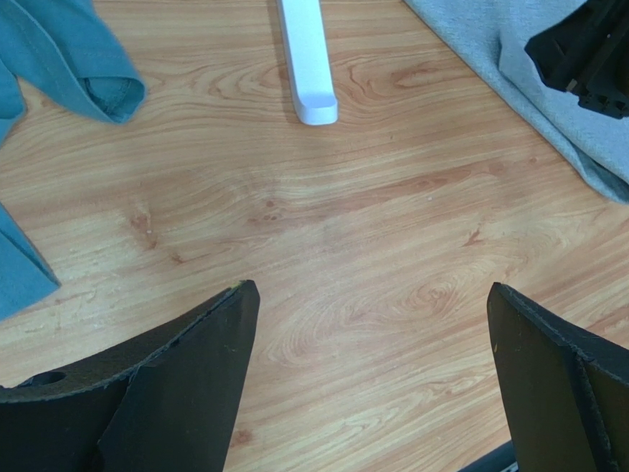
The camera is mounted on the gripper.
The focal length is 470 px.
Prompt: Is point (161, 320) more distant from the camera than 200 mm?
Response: Yes.

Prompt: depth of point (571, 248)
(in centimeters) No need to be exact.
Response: Roughly 47 cm.

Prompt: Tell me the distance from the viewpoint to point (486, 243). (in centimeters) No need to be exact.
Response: Somewhere near 43 cm.

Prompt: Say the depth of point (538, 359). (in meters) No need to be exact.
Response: I'd say 0.10 m.

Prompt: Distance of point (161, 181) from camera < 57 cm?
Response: Yes.

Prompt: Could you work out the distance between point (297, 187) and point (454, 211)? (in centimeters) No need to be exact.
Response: Roughly 15 cm.

